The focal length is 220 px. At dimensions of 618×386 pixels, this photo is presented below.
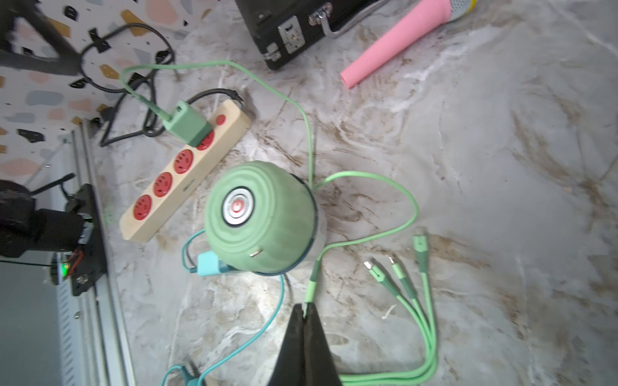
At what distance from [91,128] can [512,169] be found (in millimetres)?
792

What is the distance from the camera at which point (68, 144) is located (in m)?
0.526

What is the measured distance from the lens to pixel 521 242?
0.603ft

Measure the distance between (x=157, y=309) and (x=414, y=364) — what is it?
12.44 inches

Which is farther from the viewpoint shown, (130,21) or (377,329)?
(130,21)

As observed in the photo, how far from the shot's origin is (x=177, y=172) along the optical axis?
12.39 inches

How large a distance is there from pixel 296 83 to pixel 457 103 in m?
0.209

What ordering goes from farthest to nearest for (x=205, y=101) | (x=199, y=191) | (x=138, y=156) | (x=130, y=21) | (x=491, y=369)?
(x=130, y=21) → (x=138, y=156) → (x=205, y=101) → (x=199, y=191) → (x=491, y=369)

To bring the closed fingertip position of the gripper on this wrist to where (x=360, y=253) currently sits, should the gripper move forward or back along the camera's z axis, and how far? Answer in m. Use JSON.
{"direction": "forward", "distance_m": 0.131}

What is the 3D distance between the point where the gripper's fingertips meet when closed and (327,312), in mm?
143

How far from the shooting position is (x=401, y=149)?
241 millimetres

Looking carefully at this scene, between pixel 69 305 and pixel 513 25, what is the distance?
71.9 centimetres

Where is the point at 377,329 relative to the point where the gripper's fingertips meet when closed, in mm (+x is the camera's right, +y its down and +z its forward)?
(67, 70, 107)

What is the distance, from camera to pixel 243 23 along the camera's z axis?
0.415 meters

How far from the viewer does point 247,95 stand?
13.94 inches

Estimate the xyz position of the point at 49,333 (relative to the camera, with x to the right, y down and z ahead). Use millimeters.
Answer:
(-420, 218, 355)

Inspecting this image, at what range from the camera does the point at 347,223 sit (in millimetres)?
239

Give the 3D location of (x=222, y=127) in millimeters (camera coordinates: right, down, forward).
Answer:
(-118, -87, 312)

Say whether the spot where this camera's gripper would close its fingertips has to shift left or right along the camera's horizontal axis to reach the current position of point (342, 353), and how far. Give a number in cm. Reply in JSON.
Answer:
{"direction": "right", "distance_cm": 3.6}

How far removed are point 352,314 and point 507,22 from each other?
1.111ft

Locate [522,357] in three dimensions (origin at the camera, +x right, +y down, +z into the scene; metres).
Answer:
(0.166, 0.118, 0.165)

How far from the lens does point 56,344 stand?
34.2 cm

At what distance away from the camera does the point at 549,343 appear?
6.38 inches

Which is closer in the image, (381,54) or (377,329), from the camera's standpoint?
(377,329)

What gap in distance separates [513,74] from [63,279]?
2.280 ft

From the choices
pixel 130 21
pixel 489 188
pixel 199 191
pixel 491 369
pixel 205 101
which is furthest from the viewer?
pixel 130 21

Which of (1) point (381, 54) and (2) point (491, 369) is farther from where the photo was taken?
(1) point (381, 54)
